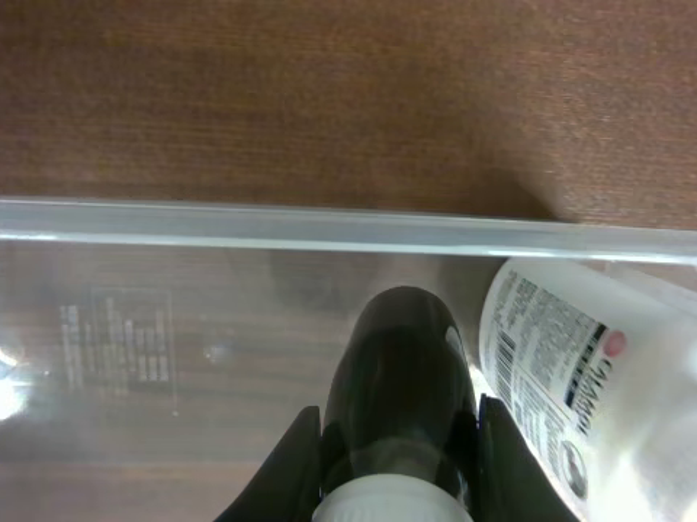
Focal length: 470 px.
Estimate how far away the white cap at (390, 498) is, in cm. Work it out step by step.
Real size: about 1.9 cm
Opposite edges: (325, 498), (453, 498)
Apparent size = 453 - 325 = 128 px
Depth = focal length * real size / apparent size = 470 * 1.9 / 128 = 7.0 cm
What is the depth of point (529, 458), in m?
0.070
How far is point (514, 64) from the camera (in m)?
0.178
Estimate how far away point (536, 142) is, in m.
0.185
